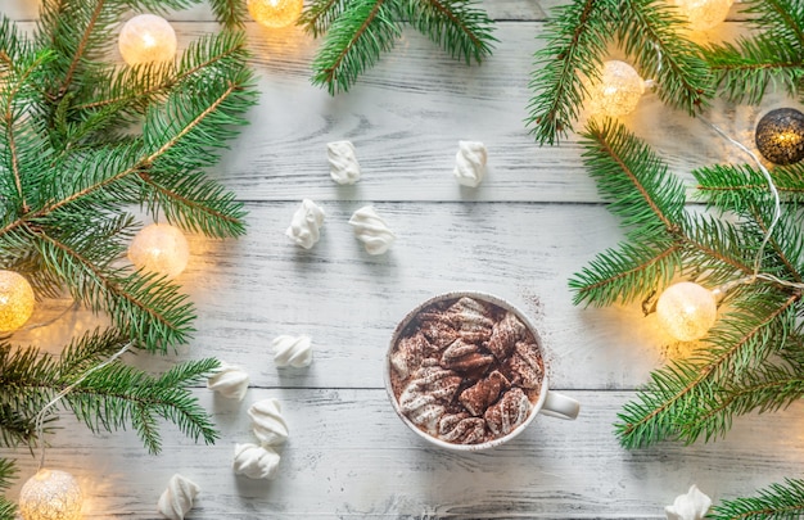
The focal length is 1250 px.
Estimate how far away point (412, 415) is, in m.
0.77
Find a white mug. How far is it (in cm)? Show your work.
Position in the image: (538, 405)
Edges: (394, 333), (574, 417)
Span in pixels = sqrt((574 - 394)^2 + (417 - 333)^2) = 199 px
Physical span ≈ 12.3 cm
Depth = focal length * physical span / span in pixels = 1250 * 12.3 / 199 = 77.3 cm
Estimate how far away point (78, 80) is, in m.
0.81
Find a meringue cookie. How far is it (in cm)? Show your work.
Position in the image: (371, 230)
Edges: (357, 211), (387, 249)
Span in pixels = sqrt((387 - 357)^2 + (249 - 211)^2) = 48 px
Physical span ≈ 3.3 cm
Depth = focal length * physical span / span in pixels = 1250 * 3.3 / 48 = 85.9 cm
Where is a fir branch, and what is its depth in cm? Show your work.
Position in the image: (705, 371)
Edges: (622, 443), (798, 295)
Span in pixels = sqrt((798 - 622)^2 + (443 - 295)^2) = 230 px
Physical span ≈ 14.6 cm
Depth = focal length * physical span / span in pixels = 1250 * 14.6 / 230 = 79.3 cm
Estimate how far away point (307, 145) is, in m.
0.85
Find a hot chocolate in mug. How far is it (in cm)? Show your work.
Position in the image: (469, 371)
Edges: (392, 340), (577, 415)
Span in pixels = sqrt((577 - 392)^2 + (415 - 340)^2) = 200 px
Physical span ≈ 12.4 cm
Depth = focal length * physical span / span in pixels = 1250 * 12.4 / 200 = 77.5 cm
